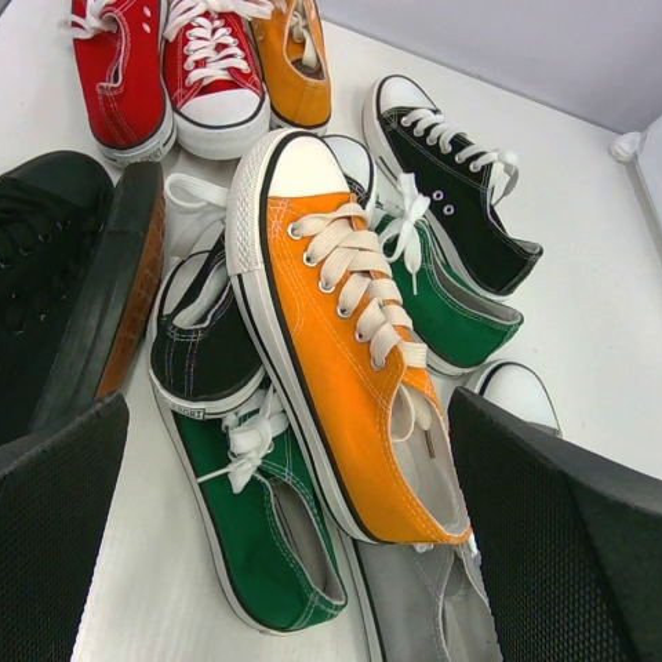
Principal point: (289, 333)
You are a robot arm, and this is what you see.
1. xyz of the black sneaker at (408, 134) relative to the camera, in cm, axes x right, y down, z forward.
11.2, -18.6, 49.8
